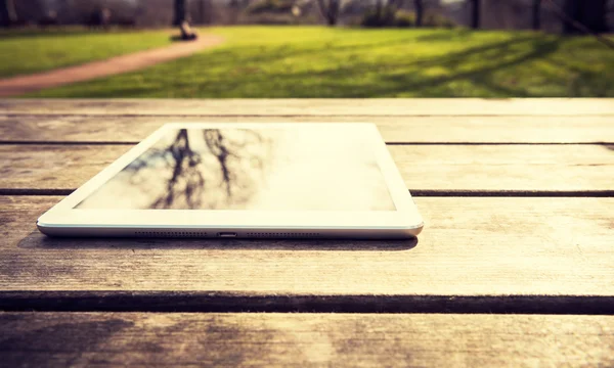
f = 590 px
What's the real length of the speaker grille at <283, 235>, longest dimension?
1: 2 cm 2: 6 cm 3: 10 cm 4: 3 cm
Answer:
4
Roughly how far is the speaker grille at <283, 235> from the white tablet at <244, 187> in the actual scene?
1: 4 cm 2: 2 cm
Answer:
1
